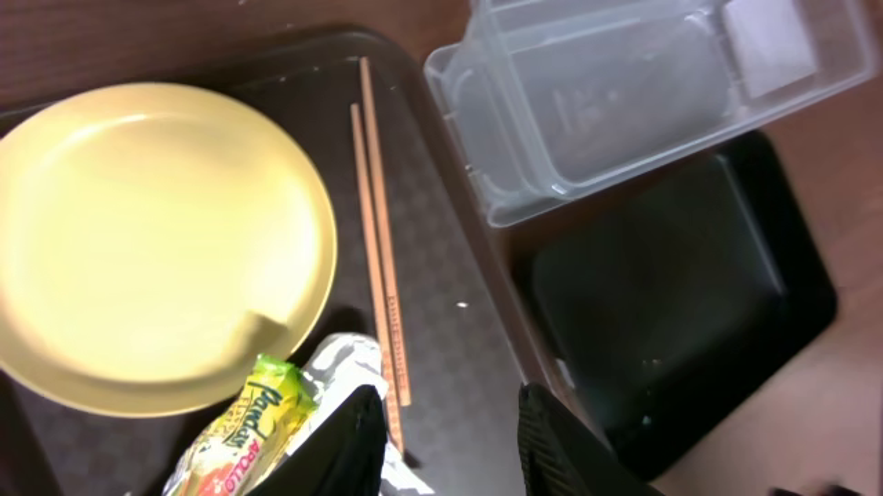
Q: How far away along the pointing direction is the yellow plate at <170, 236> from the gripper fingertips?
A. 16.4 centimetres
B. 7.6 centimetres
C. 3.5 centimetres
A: A.
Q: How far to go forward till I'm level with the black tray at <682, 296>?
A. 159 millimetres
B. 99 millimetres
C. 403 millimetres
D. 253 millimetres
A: D.
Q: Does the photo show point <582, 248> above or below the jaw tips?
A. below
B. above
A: B.
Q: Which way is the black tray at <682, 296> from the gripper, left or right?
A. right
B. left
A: A.
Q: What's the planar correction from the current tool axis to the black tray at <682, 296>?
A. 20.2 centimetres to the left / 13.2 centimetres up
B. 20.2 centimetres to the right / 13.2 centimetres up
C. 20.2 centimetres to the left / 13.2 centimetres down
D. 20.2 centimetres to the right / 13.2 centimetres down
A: D.
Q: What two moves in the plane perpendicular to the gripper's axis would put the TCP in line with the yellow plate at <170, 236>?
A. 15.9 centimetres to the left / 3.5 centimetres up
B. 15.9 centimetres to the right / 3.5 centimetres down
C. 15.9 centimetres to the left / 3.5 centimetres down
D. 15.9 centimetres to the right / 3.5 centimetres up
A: C.
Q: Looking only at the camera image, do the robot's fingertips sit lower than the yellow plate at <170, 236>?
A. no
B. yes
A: B.
